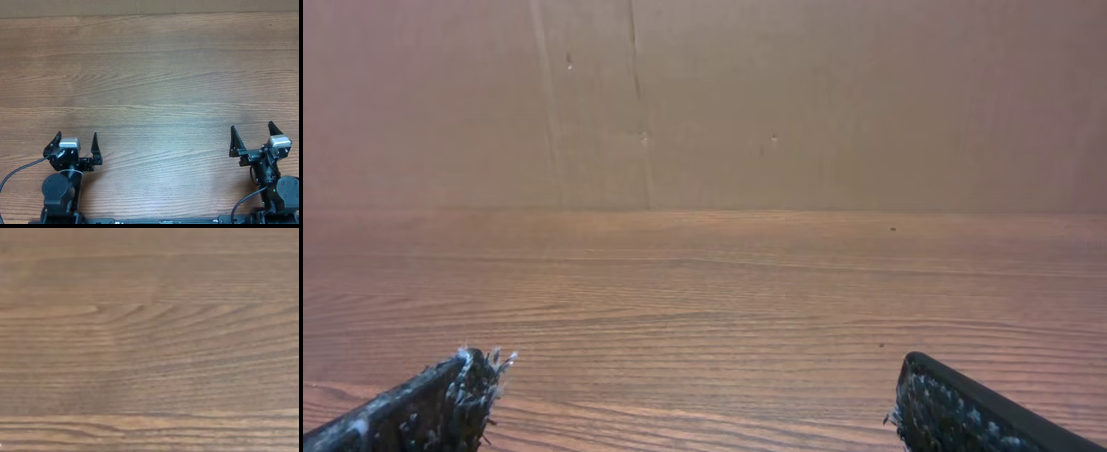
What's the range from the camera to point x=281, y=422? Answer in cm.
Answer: 27.5 centimetres
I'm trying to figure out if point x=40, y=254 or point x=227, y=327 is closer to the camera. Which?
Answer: point x=227, y=327
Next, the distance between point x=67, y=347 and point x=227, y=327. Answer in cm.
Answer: 12.6 centimetres
